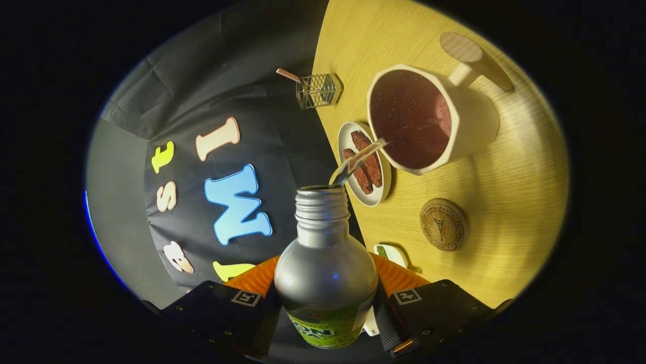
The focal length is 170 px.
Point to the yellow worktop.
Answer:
(520, 192)

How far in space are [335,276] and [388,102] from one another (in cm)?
13.7

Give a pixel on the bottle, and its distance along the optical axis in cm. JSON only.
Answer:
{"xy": [325, 263], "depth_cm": 7.9}

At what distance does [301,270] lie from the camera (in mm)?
78

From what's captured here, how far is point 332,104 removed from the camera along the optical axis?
0.408 m

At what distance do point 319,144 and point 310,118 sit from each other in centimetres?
15.9

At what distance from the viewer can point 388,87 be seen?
90 millimetres

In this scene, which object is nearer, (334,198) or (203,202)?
(334,198)

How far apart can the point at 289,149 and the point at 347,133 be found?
36.7cm

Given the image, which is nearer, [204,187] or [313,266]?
[313,266]

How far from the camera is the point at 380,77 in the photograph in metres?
0.078

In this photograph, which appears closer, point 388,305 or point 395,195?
point 388,305

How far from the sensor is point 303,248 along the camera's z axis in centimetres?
8.7

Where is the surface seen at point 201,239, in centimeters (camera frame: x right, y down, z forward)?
(-58.8, 27.5, 57.1)

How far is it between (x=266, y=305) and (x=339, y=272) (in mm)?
48

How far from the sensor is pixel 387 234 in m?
0.337

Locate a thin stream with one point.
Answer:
(358, 159)

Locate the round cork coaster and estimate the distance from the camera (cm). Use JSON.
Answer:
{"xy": [443, 224], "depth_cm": 16.5}

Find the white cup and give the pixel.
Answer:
(474,121)

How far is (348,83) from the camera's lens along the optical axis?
0.958 feet

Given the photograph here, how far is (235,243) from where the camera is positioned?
579mm

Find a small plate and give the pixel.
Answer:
[348,136]

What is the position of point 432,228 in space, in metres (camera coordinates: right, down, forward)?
(0.143, 0.062, 0.188)
